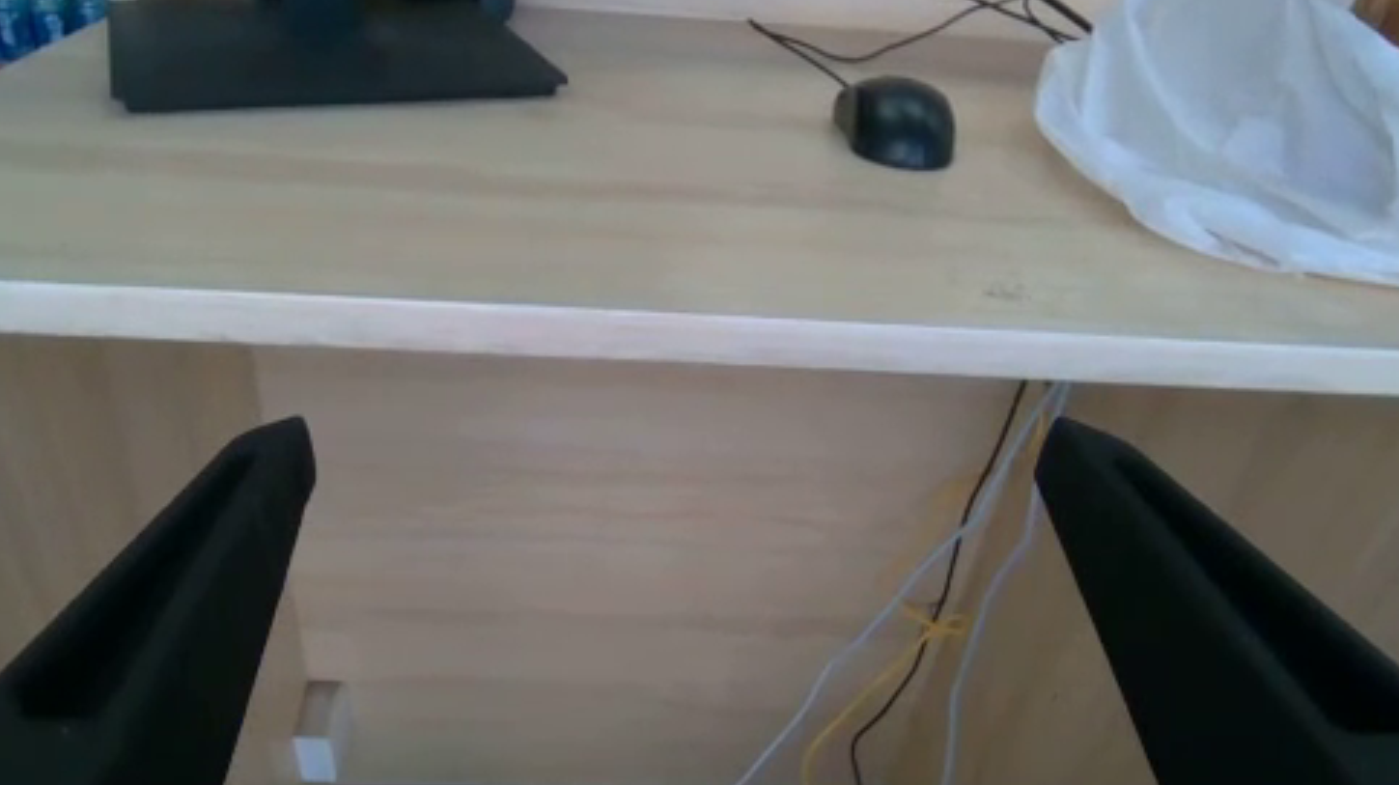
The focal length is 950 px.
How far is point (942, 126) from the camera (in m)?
0.45
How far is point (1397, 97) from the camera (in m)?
0.32
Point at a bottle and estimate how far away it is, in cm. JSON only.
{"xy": [13, 10], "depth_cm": 151.7}
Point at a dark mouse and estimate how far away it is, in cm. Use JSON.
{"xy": [893, 117], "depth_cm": 44.8}
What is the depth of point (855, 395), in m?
0.86
